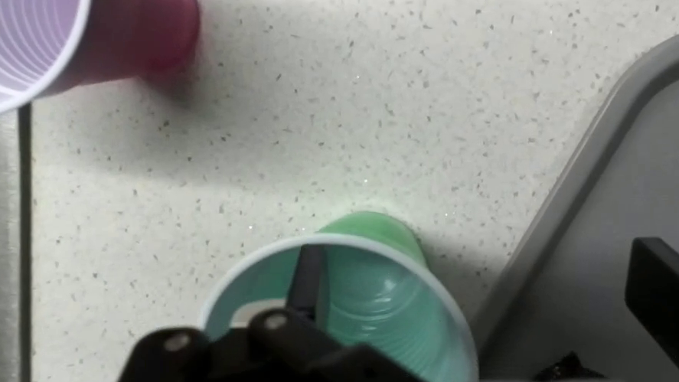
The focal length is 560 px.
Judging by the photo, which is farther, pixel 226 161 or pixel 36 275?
pixel 36 275

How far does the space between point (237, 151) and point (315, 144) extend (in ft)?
0.134

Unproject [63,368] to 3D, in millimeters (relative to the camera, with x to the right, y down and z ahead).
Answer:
(-159, 103, 331)

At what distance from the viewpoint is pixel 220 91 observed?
289 millimetres

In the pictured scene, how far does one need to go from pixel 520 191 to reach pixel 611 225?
47mm

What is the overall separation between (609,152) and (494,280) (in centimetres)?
8.4

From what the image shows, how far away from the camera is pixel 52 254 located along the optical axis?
320mm

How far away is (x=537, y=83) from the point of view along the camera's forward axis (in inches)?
10.40

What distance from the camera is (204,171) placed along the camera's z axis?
298 millimetres

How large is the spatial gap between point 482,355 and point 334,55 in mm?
168

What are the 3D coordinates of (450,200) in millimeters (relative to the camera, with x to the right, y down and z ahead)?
(56, 5, 280)

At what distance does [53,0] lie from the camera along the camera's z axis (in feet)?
0.882

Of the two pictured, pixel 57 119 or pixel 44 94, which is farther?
pixel 57 119

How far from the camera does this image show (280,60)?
0.925 ft

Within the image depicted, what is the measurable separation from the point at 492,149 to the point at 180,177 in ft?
0.533

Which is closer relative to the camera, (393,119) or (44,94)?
(44,94)

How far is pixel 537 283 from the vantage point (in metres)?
0.277

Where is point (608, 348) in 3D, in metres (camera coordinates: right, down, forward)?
(0.138, 0.081, 0.277)

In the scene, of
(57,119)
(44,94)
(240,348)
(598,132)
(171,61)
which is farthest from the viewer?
(57,119)

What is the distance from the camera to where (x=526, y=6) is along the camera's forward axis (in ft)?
0.851

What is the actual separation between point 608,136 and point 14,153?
30.1 cm

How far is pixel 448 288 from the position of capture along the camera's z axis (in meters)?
0.288

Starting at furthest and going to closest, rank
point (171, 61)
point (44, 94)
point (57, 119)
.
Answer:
point (57, 119), point (171, 61), point (44, 94)
